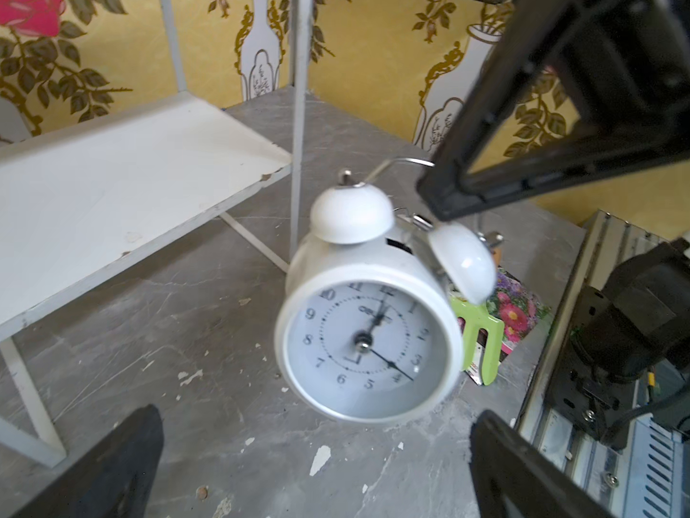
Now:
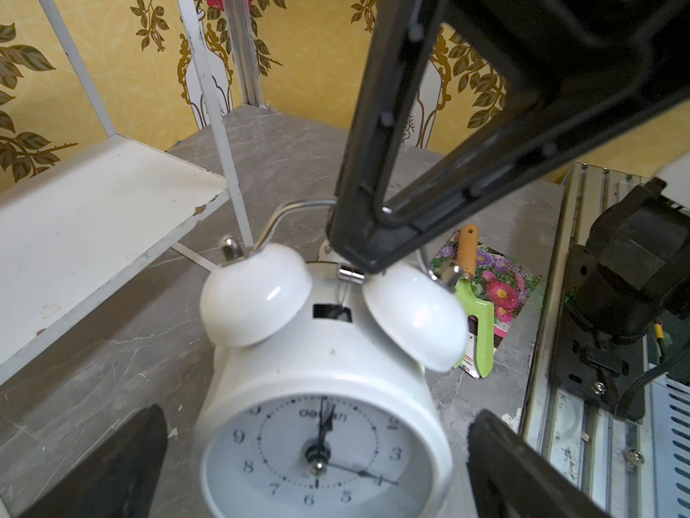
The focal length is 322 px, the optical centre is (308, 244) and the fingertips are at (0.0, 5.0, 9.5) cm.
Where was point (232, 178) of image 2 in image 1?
[298, 154]
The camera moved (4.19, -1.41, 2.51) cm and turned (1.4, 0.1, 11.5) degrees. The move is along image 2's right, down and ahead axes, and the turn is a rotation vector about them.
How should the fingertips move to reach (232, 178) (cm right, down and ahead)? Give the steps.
In image 1: (298, 154)
Lens distortion: small
Corrected for the turn = (298, 154) rotated by (-1.4, -0.1, -11.5) degrees = (281, 166)
Parallax in x = 281 - 232 = 49 px
Pixels from centre = 281 - 308 = -27 px
Depth = (focal length × move right - pixels from centre × move ahead) / parallax = (322 × 4.19 - (-27) × 2.51) / 49 = (1349.18 - (-67.77)) / 49 = 1416.95 / 49 = 28.9 cm
Right of the camera ≈ -6.8 cm
Down from the camera ≈ -5.6 cm
Offset = (right, down, depth) - fingertips = (-6.8, -5.6, 28.9) - (0.0, 5.0, 9.5) = (-6.8, -10.6, 19.4) cm
If I closed now, would that point be between the fingertips? no
